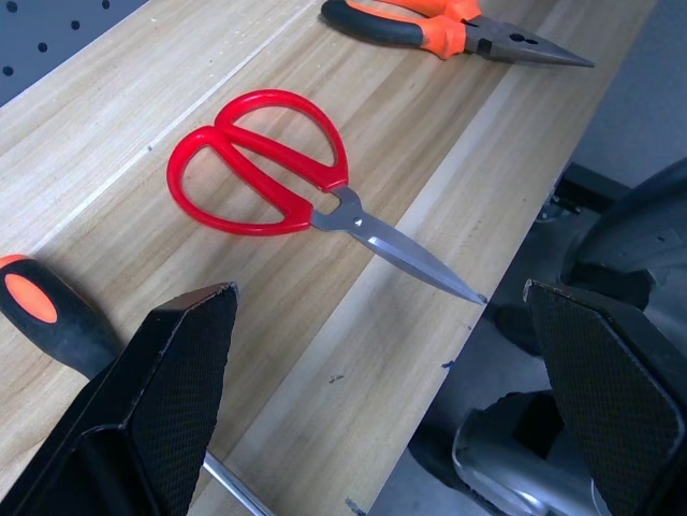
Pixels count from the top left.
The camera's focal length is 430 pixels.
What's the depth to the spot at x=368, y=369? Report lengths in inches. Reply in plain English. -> The spot at x=368, y=369 is at a depth of 6.7 inches.
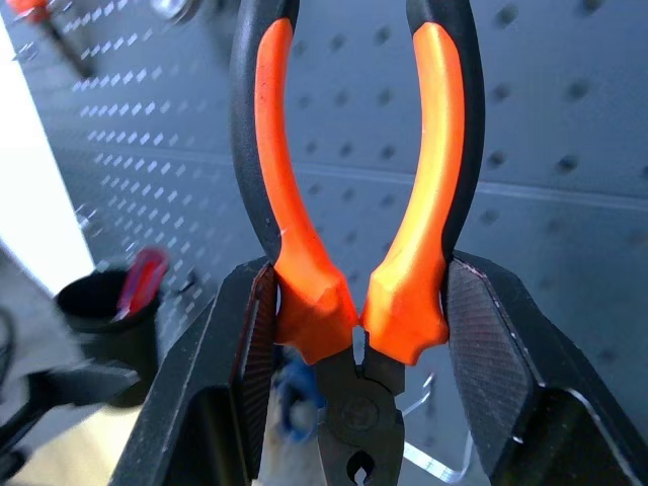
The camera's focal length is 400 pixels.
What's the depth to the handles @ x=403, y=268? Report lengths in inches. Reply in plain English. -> The handles @ x=403, y=268 is at a depth of 3.5 inches.
